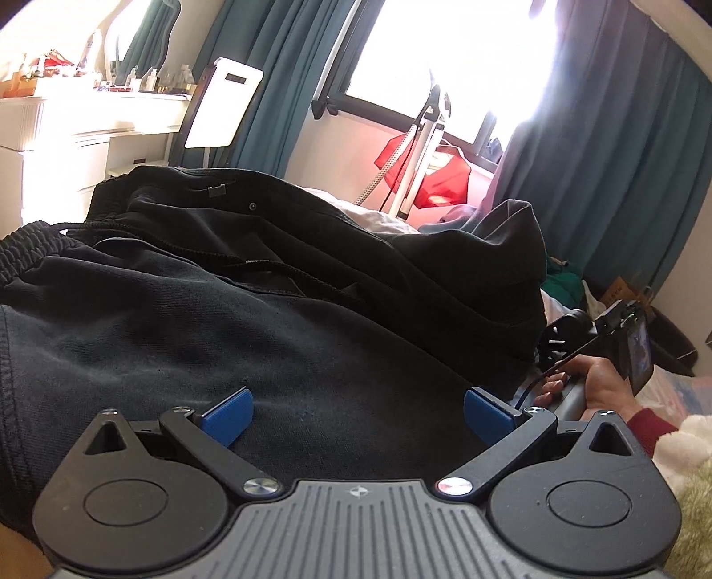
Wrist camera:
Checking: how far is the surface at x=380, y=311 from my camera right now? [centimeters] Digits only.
29.1
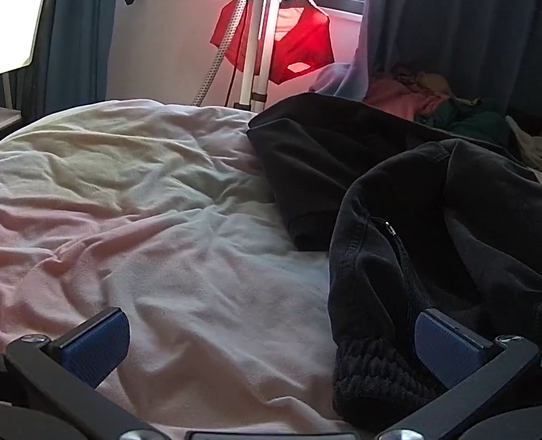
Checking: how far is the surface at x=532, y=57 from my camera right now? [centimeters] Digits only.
160.0
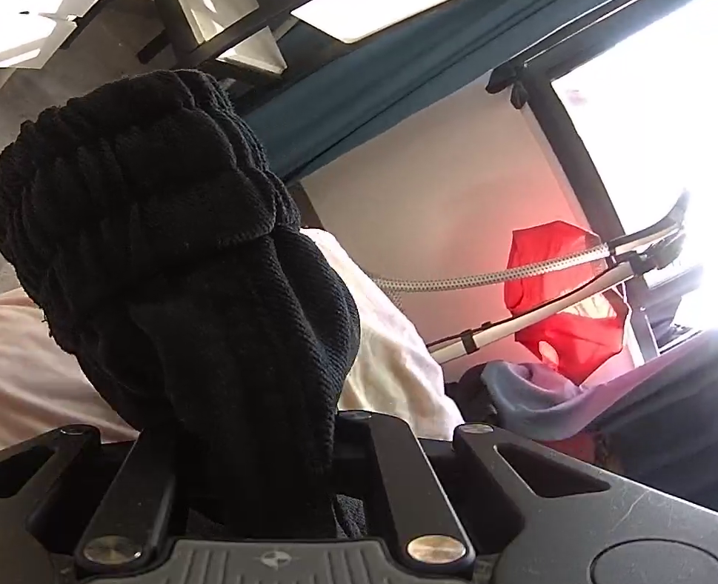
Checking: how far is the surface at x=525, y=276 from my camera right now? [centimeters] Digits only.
119.7
